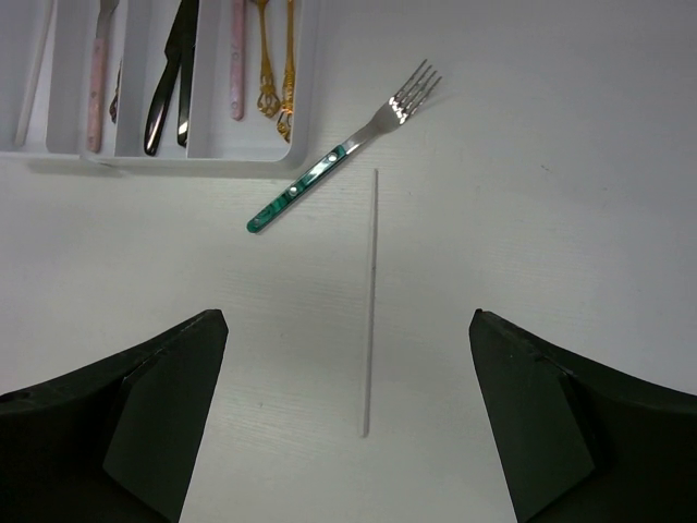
Not the pixel distance, the real one: how far is the tray wall at (163,160) from the teal-handled fork at (339,155)?
A. 231 millimetres B. 330 millimetres C. 162 millimetres
-> C
What's the distance between the white tray at (196,160) and the table at (545,163)?
A. 547 millimetres B. 296 millimetres
-> B
Between the tray wall at (163,160) and the table at (545,163), which is at greater depth?
A. the table B. the tray wall
-> B
What's the depth to the white tray at (196,160)?
A. 244 millimetres B. 384 millimetres C. 951 millimetres D. 604 millimetres
-> B
What's the distance between the surface at (406,454) and the surface at (435,207)?
A. 69 millimetres B. 121 millimetres C. 211 millimetres
-> C
Depth of the teal-handled fork at (339,155) from the viewer?
A. 376 millimetres B. 109 millimetres C. 249 millimetres D. 165 millimetres
-> A
Checking: how far is the surface at (406,454) from my camera right now?
A. 1746 millimetres B. 796 millimetres C. 363 millimetres D. 166 millimetres
-> C
